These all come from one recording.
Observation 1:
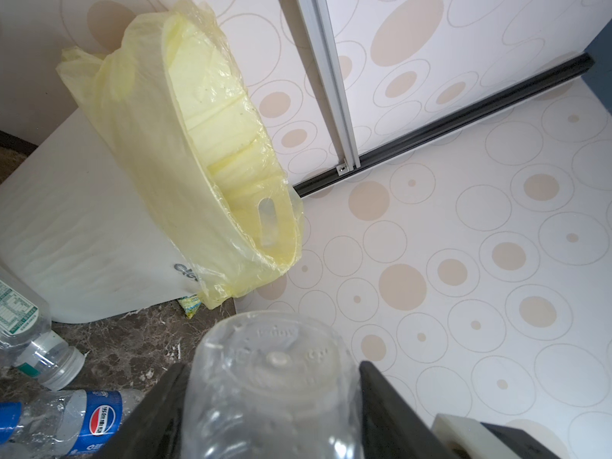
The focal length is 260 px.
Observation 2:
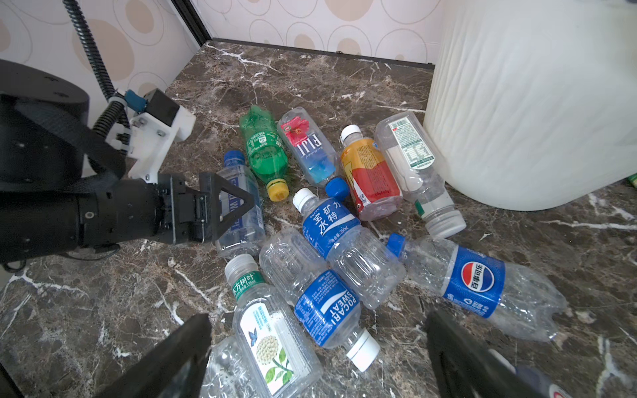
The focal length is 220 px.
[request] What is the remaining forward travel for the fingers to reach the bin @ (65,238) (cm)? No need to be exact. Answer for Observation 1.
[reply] 15
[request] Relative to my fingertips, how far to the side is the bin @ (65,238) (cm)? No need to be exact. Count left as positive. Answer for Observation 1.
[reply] 18
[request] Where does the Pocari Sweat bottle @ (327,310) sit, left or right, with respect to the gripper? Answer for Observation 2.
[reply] right
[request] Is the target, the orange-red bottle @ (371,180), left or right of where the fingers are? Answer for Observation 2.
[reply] right
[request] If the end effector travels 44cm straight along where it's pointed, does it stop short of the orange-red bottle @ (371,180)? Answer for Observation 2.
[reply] no
